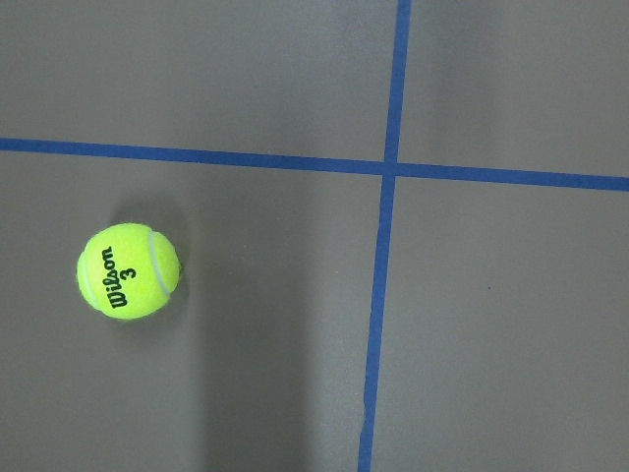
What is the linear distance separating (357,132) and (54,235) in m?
0.259

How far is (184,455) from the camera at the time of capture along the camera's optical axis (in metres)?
0.371

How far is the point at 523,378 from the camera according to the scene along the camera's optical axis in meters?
0.344

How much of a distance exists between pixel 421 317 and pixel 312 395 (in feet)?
0.348

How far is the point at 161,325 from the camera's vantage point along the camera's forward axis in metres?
0.367

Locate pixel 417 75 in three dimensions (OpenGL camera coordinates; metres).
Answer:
(0.077, 0.119, -0.339)

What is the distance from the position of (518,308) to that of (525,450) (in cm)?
11.1

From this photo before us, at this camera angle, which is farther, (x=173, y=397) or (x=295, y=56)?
(x=173, y=397)

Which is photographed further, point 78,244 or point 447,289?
point 78,244

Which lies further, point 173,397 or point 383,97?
point 173,397

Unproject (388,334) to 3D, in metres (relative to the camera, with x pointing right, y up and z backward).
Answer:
(0.057, -0.078, -0.352)

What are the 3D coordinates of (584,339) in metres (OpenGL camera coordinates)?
(0.202, -0.079, -0.339)

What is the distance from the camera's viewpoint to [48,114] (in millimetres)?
365

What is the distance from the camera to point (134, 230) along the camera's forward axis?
0.317 m

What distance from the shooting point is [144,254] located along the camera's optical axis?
309 mm

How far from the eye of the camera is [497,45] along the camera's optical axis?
0.333 metres

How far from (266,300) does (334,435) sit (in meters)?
0.120

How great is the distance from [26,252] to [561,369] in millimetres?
435

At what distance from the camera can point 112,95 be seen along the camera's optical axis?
36.0 centimetres

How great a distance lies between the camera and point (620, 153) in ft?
1.082

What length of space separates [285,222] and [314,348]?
0.333 ft
